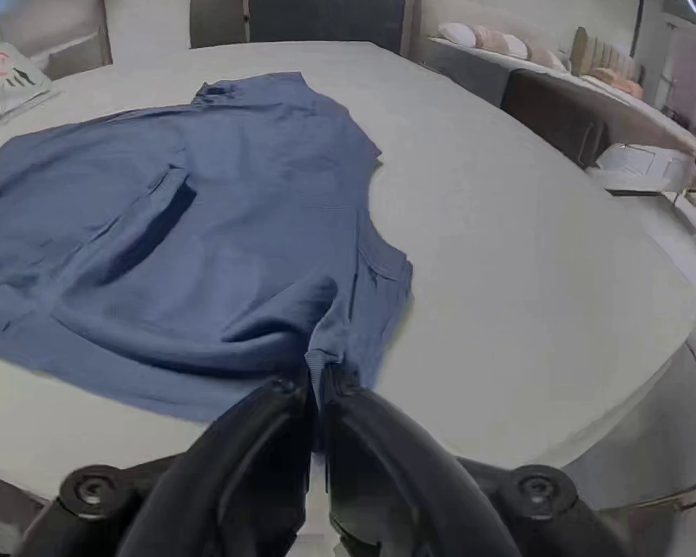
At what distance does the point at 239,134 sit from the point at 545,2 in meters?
4.11

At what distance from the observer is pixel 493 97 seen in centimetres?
153.8

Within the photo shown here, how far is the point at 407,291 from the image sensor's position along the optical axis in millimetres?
195

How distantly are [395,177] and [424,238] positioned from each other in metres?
0.09

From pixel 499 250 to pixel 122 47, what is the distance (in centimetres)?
318.1

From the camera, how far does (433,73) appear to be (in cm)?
69.5

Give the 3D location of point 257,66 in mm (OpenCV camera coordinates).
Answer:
(-219, -513, 606)

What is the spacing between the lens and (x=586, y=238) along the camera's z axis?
0.845 ft

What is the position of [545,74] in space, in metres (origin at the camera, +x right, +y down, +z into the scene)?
(1.209, -1.137, 1.306)

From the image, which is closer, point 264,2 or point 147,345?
point 147,345

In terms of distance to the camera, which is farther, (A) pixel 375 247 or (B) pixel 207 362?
(A) pixel 375 247

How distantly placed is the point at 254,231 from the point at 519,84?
180.0 cm

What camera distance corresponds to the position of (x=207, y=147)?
11.12 inches

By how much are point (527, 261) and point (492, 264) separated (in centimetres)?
3.9

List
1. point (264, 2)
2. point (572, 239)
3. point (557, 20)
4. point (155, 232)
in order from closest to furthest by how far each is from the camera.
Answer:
point (155, 232), point (572, 239), point (264, 2), point (557, 20)

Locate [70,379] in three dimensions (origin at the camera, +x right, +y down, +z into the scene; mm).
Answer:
(-140, 59, 111)

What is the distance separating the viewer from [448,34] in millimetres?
2008

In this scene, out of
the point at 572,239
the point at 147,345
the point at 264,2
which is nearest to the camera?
the point at 147,345

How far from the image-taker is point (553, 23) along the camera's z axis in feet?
7.25

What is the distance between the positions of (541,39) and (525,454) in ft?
12.74

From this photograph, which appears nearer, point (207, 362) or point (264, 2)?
point (207, 362)

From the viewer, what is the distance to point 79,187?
0.733 feet

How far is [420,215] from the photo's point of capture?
249mm
